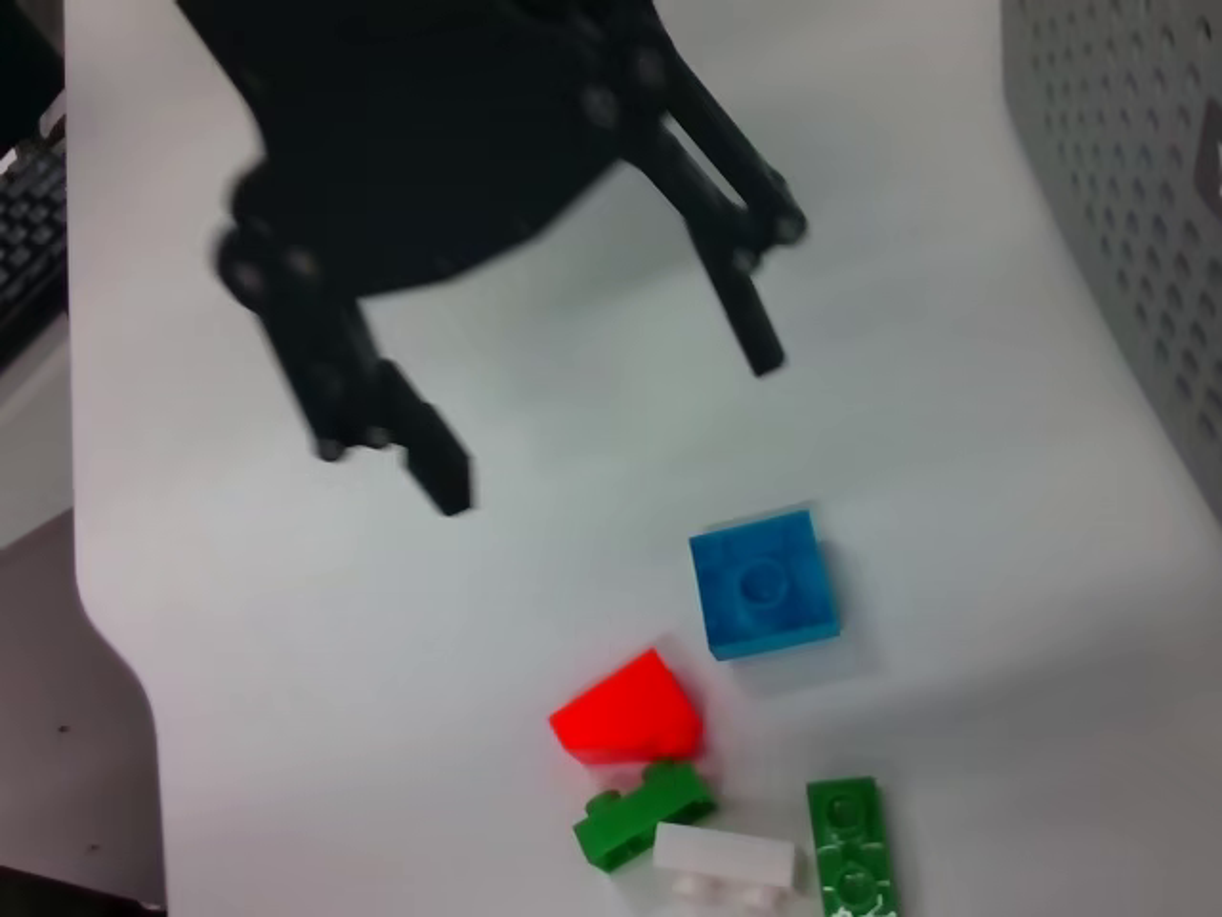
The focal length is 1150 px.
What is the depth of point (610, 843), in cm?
26.2
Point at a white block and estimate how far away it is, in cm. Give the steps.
Pixel: (753, 868)
Edge pixels: (654, 856), (794, 879)
Apparent span = sqrt((794 - 654)**2 + (879 - 856)**2) = 142 px
Actual span ~ 3.1 cm
Depth = focal length * actual span / apparent span = 1150 * 3.1 / 142 = 25.1 cm
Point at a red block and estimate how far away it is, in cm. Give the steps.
Pixel: (634, 717)
Edge pixels: (582, 761), (683, 694)
Apparent span = sqrt((683 - 582)**2 + (761 - 694)**2) = 121 px
Actual span ~ 3.0 cm
Depth = focal length * actual span / apparent span = 1150 * 3.0 / 121 = 28.5 cm
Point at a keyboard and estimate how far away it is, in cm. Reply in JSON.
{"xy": [35, 180], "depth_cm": 75.5}
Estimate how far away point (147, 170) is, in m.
0.440
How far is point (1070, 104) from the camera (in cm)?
26.5
